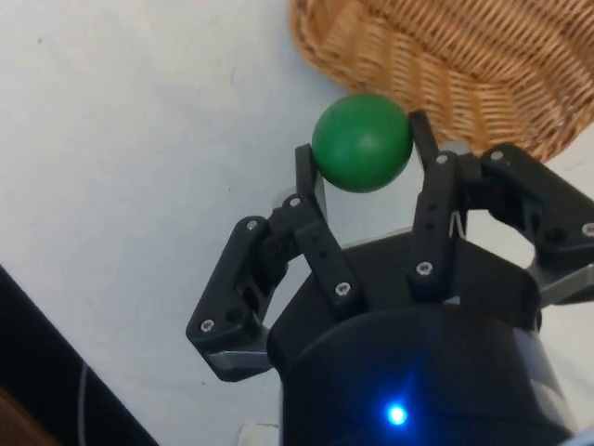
sensor-to-spot at pixel 155,128 distance: 0.444 m
viewer distance to the spot at pixel 483,144: 0.365 m
the spot at pixel 206,196 distance from viewpoint: 0.483 m
depth to the wicker basket at 445,56: 0.368 m
point-to-point distance the spot at pixel 18,82–the wicker basket at 445,56: 0.313 m
far object the spot at pixel 318,62 vs the spot at pixel 18,82: the spot at pixel 18,82
distance from camera to the spot at pixel 35,389: 0.785 m
